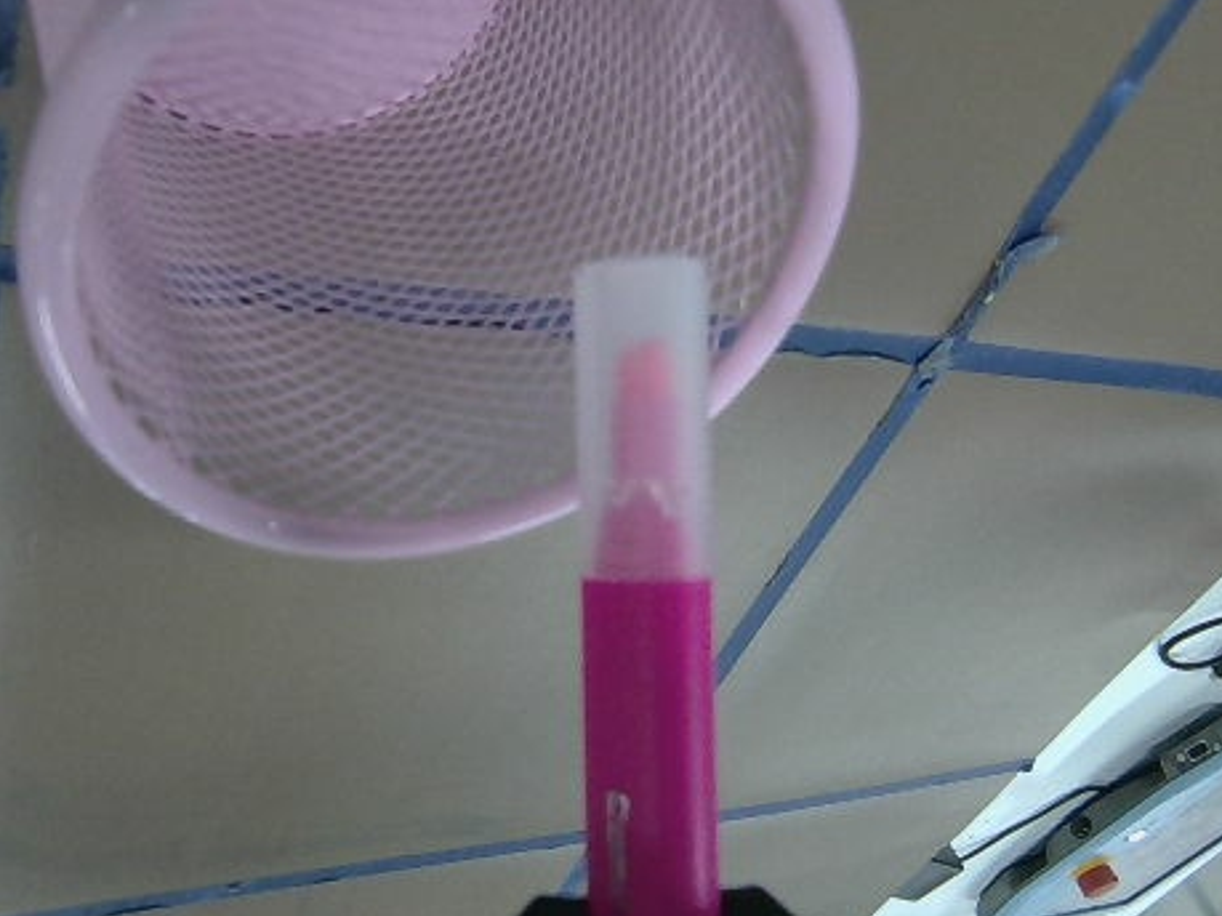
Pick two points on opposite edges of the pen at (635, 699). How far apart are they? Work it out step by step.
Physical span ≈ 1.4 cm
Opposite edges: (583, 701), (714, 698)
Apparent span = √((714 - 583)² + (701 - 698)²) = 131 px
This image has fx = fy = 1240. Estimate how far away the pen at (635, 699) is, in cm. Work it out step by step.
Depth = focal length · physical span / apparent span = 1240 · 1.4 / 131 = 13.3 cm
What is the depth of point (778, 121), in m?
0.143
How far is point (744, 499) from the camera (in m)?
0.353
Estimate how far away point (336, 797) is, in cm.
39.5
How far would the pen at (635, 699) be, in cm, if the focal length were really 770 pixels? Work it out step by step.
Depth = focal length · physical span / apparent span = 770 · 1.4 / 131 = 8.2 cm
